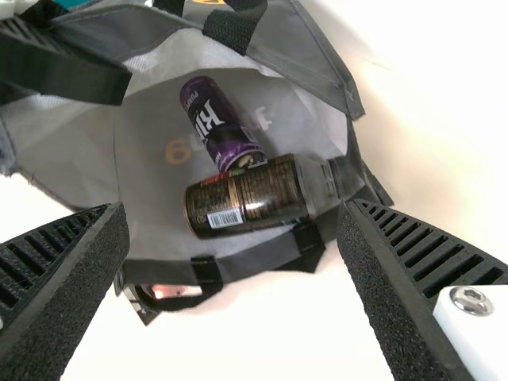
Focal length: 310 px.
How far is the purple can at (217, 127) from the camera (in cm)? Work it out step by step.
Real span ≈ 5.0 cm
Edges: (201, 138), (237, 115)
Span in pixels = √((237 − 201)² + (138 − 115)²) = 43 px
Depth = focal length × real span ÷ span in pixels = 310 × 5.0 ÷ 43 = 36.0 cm
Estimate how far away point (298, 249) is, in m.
0.319
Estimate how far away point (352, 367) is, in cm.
26.5
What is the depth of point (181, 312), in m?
0.316
